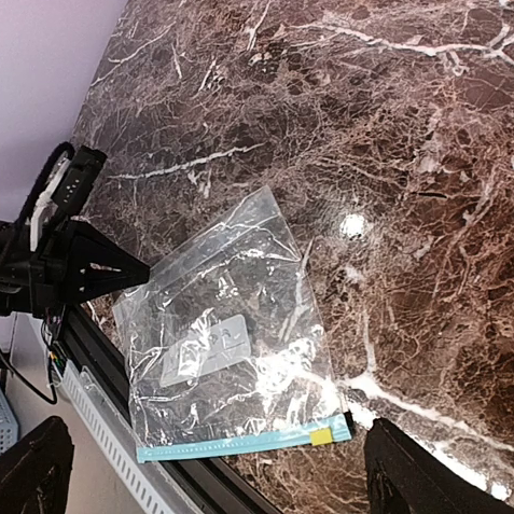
Would the gripper still be short of the white label located at column 207, row 351 after advancing 10 centimetres in the direction it points? Yes or no?
yes

How far is the white label located at column 207, row 351 laterally from where the fingertips are? Give it in centimetres. Positive means left.
0.9

